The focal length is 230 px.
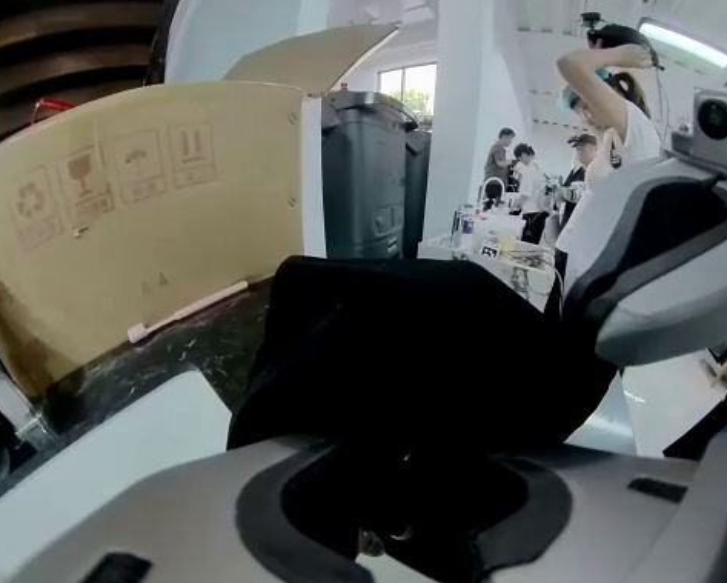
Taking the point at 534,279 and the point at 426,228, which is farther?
the point at 426,228

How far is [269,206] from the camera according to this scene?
334 mm

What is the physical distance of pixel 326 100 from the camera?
0.687 m

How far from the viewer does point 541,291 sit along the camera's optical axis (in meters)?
0.559

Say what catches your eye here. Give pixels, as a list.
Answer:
- black cloth bag (414,363)

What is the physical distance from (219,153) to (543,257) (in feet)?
3.248

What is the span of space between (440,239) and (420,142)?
0.686m

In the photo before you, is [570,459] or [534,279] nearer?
[570,459]

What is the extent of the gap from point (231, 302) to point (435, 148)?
1.195 m

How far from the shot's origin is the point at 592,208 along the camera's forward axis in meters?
0.062

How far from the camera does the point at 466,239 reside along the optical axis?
91.6cm

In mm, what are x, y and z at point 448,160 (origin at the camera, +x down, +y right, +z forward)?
(-673, 407, 1051)

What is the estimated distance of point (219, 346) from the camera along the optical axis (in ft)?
0.743

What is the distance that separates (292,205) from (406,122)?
2.976 feet

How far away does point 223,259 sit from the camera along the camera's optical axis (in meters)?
0.309

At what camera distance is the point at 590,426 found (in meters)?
0.109

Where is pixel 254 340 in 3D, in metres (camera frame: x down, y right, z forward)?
(0.050, -0.116, 0.236)

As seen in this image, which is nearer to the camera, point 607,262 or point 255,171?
point 607,262
